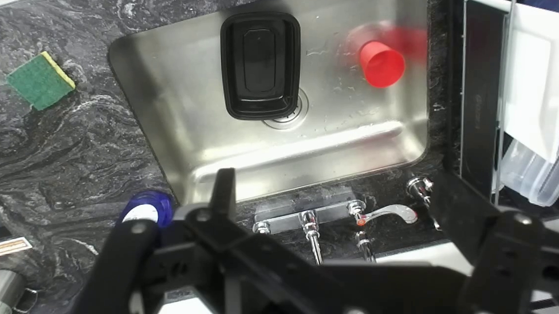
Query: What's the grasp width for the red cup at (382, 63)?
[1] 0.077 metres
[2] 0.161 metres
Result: [1]
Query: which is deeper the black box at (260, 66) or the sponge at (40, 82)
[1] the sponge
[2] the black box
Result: [2]
